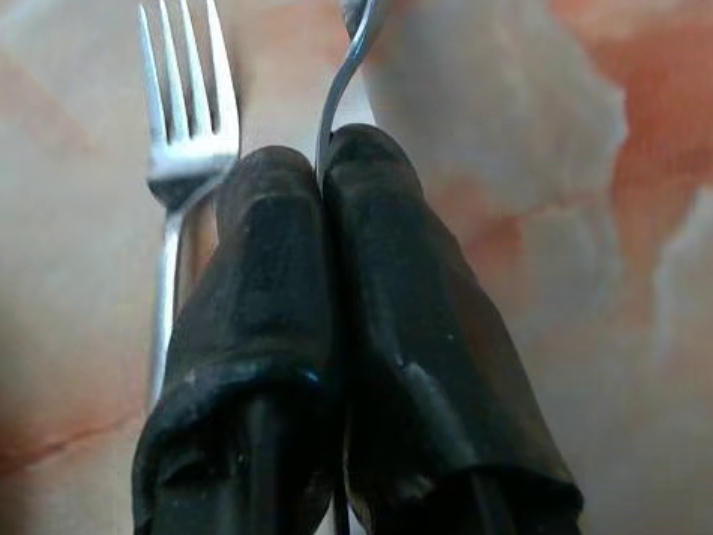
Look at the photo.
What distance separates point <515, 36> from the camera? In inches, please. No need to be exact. 6 in, roughly.
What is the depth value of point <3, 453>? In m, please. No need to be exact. It's 0.13 m away.
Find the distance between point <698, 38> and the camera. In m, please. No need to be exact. Depth: 0.14 m.
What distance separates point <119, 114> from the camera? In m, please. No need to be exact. Close to 0.16 m.
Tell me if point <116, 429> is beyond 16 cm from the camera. No.
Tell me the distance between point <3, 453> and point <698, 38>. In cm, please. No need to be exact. I'd say 18 cm.
